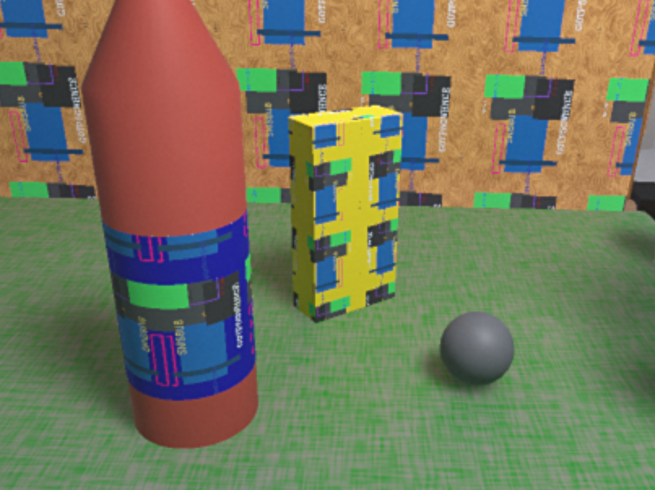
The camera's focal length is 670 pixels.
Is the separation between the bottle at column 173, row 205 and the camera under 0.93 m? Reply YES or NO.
YES
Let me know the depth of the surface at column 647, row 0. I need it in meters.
0.841
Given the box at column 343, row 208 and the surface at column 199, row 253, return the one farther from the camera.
box at column 343, row 208
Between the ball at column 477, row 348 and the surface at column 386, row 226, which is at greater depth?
surface at column 386, row 226
